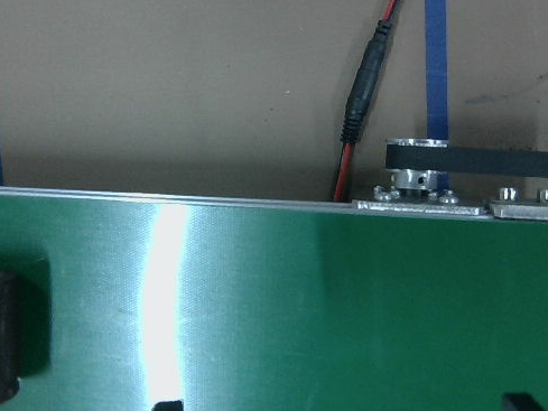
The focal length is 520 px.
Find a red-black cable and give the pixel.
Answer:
(360,104)

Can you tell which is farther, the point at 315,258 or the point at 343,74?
the point at 343,74

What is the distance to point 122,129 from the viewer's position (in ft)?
0.938

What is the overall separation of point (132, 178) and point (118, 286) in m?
0.083

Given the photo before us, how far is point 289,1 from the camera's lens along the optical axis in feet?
0.856

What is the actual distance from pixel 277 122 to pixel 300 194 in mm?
39

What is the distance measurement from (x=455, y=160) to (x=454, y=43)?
0.076 meters

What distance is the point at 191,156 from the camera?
0.918 ft

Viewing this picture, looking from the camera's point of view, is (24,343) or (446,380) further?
(24,343)

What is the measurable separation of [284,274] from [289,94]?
0.104 metres

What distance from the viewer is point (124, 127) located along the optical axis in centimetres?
28.5

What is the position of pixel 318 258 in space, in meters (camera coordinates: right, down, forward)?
(0.018, 0.021, 0.202)

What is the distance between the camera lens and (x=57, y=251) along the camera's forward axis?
22.5 cm

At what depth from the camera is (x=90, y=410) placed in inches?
9.03

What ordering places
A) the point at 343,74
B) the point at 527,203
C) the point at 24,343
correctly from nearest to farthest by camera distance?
the point at 527,203
the point at 24,343
the point at 343,74

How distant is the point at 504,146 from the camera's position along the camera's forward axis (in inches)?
9.82

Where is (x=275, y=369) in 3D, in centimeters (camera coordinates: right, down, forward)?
(0.0, 6.7, 21.1)

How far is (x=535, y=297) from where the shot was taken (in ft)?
0.618
